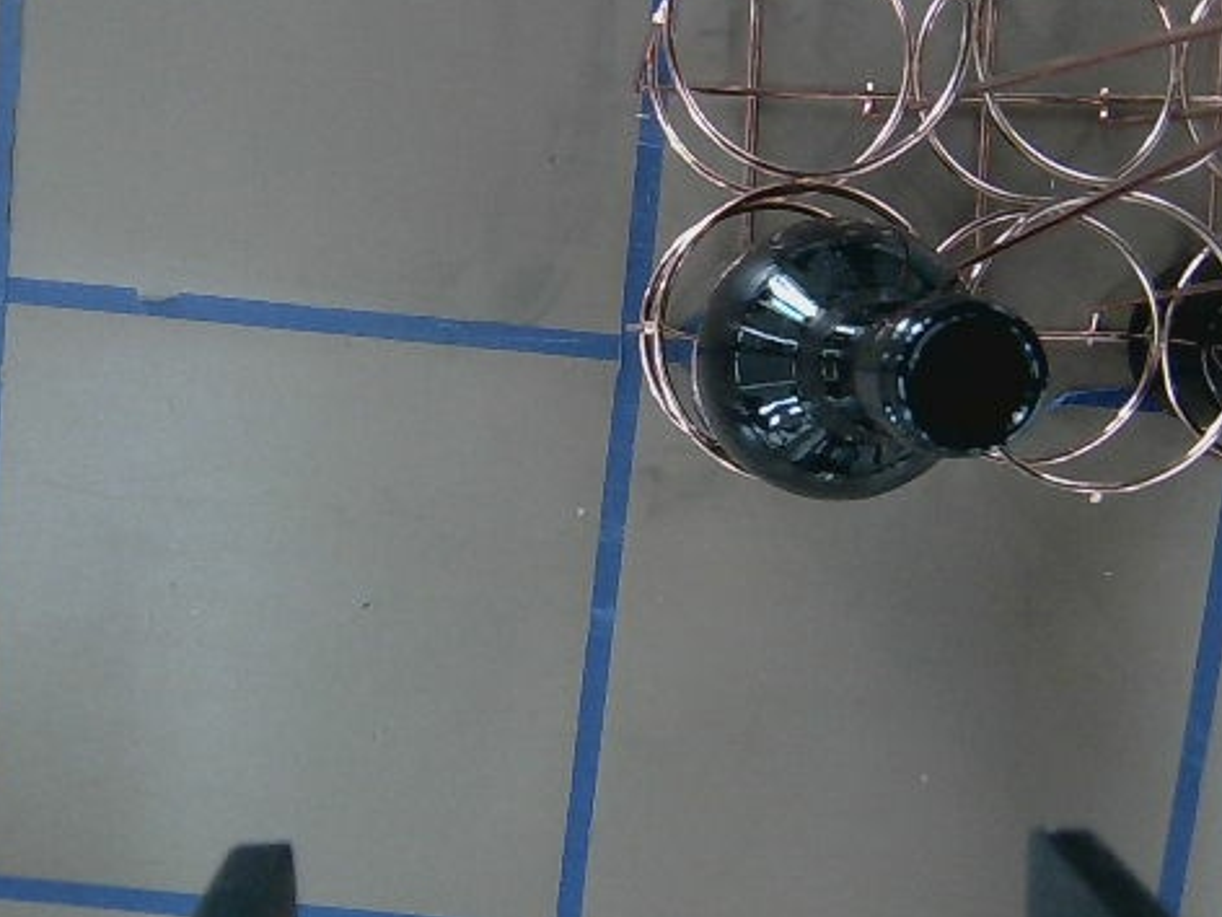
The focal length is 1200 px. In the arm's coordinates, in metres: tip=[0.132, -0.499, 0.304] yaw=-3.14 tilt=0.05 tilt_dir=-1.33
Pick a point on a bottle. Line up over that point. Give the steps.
Bottle: at (850, 369)
Going straight down, the gripper lands at: (609, 537)
Offset right in the image ≈ 0.047 m
Offset up in the image ≈ 0.065 m
Image right, in the arm's axes = (cos(yaw), sin(yaw)) = (cos(-3.14), sin(-3.14)) = (-1.000, -0.002)
Image up, in the arm's axes = (-sin(yaw), cos(yaw)) = (0.002, -1.000)
Move = offset right * image right + offset up * image up = 0.047 * (-1.000, -0.002) + 0.065 * (0.002, -1.000) = (-0.047, -0.065) m
Goal = tip + move = (0.132, -0.499) + (-0.047, -0.065) = (0.085, -0.564) m
Distance to move = sqrt((-0.047)^2 + (-0.065)^2) = 0.080 m
Already lined up (within 0.02 m)? 0.080 >= 0.02, so no
